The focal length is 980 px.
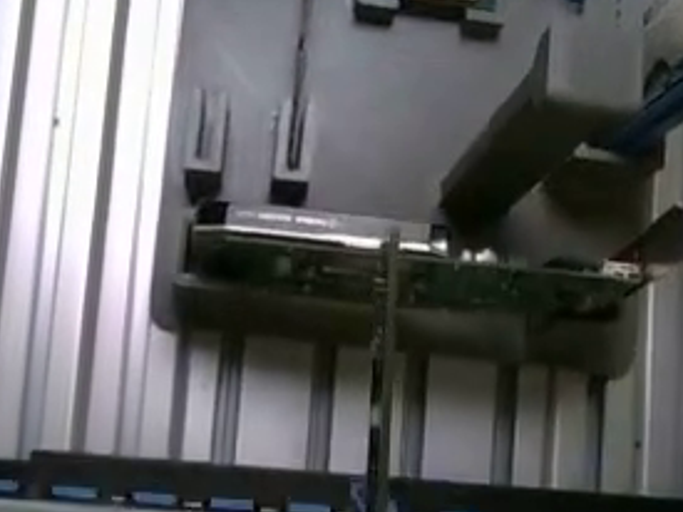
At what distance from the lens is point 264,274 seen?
0.372m

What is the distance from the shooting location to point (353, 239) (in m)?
0.341

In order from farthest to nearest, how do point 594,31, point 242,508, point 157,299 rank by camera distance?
point 157,299 → point 242,508 → point 594,31

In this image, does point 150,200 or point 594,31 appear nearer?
point 594,31

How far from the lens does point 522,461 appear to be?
0.415 m

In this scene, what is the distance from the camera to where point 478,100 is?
441 millimetres

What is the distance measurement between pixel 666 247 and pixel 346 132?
6.05 inches

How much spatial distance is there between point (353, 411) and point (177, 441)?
0.075 meters

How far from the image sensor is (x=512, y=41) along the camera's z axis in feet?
1.475

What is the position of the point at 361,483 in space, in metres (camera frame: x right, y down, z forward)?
(0.008, 0.092, 0.388)

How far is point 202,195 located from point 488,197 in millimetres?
116

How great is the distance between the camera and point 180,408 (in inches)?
15.78

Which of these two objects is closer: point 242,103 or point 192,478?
point 192,478

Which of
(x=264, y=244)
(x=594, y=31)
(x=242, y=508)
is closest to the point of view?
(x=594, y=31)

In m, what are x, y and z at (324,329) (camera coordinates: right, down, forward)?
(-0.008, 0.031, 0.411)

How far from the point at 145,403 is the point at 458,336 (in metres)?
0.135

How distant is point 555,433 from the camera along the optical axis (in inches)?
16.56

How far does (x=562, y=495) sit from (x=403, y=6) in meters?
0.219

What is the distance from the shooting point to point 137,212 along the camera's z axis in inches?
16.49

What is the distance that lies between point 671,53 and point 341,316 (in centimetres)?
15.7

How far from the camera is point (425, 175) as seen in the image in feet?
1.407

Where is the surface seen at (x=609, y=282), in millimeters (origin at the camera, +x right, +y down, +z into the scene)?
(94, 10, 349)

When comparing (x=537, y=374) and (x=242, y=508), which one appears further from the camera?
(x=537, y=374)
